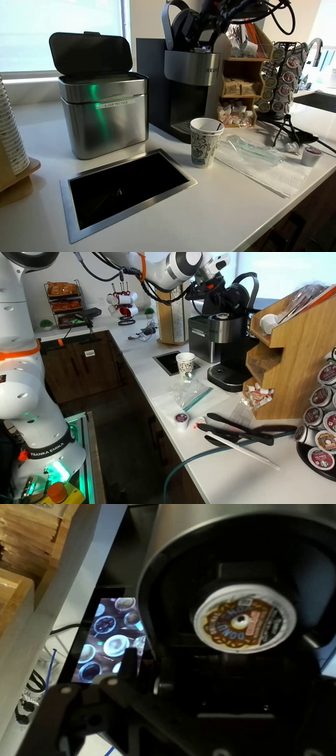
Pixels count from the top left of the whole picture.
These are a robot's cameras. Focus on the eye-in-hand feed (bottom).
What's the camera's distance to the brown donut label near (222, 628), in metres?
0.141 metres
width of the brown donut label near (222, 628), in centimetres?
3.9 centimetres
